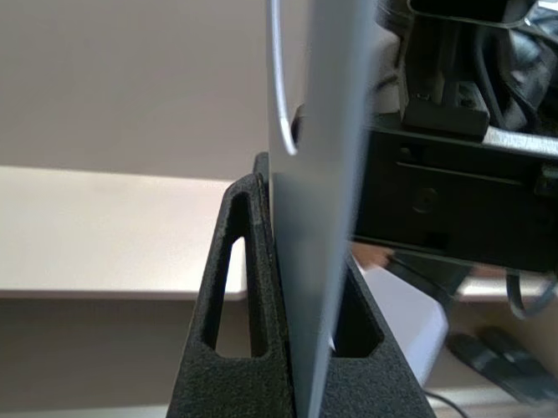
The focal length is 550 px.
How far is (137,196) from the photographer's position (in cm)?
112.5

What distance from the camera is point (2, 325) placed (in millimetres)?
1118

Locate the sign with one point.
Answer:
(327, 158)

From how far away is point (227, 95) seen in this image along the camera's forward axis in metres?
1.155

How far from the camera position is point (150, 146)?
116.0 centimetres

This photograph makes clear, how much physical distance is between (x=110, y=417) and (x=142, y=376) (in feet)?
0.401

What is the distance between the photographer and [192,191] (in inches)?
47.43

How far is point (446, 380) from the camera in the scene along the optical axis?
120.2 centimetres

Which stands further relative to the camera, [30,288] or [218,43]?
[218,43]

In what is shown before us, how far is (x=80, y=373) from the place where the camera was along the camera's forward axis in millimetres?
1080

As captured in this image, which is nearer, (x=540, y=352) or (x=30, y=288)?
(x=30, y=288)

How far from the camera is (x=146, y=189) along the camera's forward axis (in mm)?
1155

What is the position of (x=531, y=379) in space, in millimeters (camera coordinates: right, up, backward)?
(533, -365, -1208)

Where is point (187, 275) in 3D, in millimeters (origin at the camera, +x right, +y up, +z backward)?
(-161, -116, -941)

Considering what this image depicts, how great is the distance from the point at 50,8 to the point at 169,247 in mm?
497

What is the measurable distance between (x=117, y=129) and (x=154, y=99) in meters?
0.102

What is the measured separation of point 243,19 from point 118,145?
1.215ft
